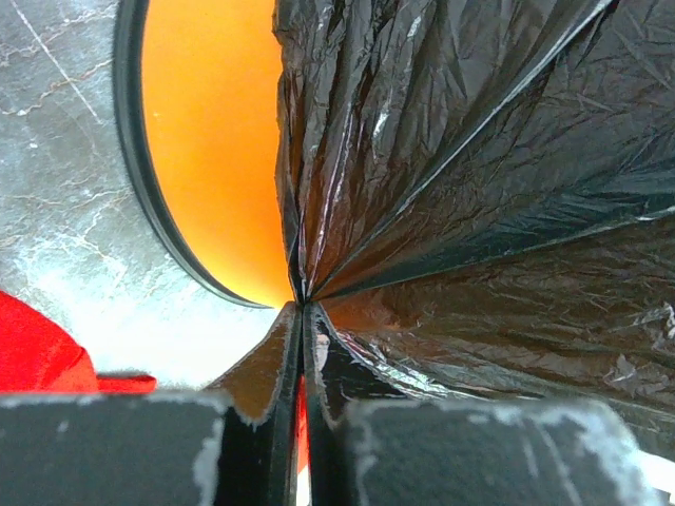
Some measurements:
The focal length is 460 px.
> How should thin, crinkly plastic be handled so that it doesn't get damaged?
Gently, without tearing it
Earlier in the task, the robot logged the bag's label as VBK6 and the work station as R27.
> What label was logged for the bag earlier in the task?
VBK6
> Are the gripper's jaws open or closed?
Closed
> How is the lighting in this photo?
It is bright, with shiny glare on the plastic and a pale bright patch on the grey surface.
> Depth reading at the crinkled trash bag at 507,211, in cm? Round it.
19 cm
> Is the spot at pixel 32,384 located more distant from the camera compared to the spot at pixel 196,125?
Nope
